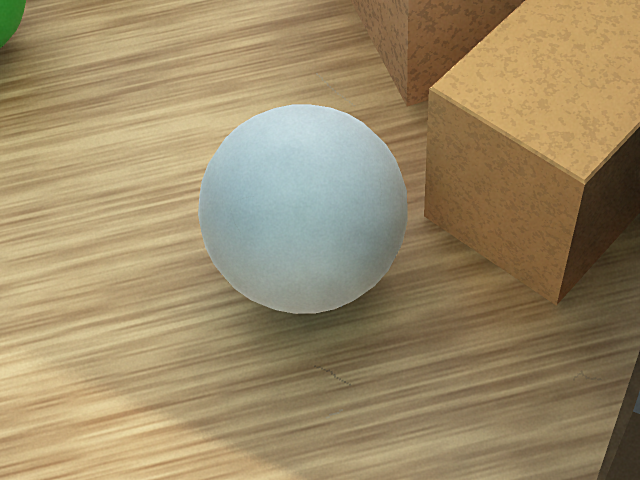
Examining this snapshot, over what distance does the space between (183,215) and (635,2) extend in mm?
169

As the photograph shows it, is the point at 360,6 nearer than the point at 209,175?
No

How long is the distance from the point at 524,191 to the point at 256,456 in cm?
11.6

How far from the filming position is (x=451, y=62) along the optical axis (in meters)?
0.412

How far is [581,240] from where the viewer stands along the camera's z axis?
1.146 ft

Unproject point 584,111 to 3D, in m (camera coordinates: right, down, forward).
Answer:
(0.078, -0.038, 0.331)

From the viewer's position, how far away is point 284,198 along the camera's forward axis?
1.071 ft

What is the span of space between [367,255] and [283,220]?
0.029 meters

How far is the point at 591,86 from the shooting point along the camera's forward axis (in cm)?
33.6

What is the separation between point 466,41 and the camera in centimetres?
40.6

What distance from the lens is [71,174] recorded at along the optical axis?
16.34 inches

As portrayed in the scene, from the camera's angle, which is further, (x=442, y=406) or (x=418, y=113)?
(x=418, y=113)

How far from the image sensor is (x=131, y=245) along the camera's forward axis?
0.396m

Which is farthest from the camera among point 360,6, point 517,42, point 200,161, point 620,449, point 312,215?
point 360,6

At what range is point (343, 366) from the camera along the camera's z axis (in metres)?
0.365

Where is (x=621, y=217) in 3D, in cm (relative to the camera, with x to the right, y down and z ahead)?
(10.0, -0.7, 37.4)

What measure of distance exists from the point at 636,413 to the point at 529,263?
148 mm
